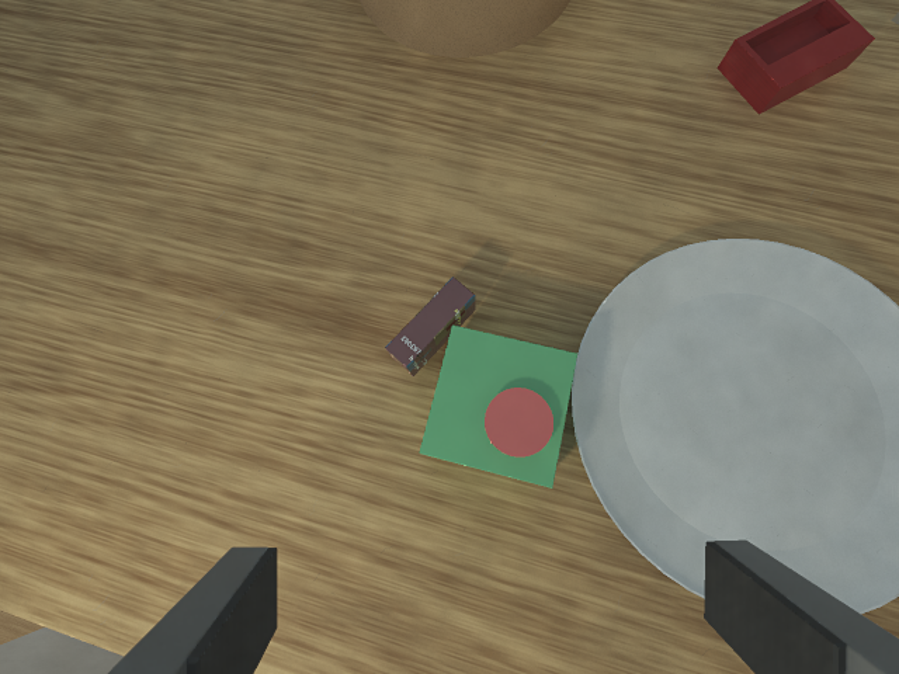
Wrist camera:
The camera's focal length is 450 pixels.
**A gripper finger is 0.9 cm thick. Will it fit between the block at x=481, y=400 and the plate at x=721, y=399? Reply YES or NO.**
NO.

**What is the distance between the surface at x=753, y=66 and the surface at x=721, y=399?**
~27.3 cm.

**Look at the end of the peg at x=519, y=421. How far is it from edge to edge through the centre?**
~4.2 cm.

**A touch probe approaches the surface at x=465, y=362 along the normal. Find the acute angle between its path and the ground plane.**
~90 deg.

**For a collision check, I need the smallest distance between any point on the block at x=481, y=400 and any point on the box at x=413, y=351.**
~0.5 cm.

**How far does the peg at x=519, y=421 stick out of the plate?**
~0.7 cm.

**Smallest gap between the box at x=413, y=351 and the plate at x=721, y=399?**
~8.1 cm.

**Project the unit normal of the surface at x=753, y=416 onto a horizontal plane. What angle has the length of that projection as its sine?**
~0 deg.

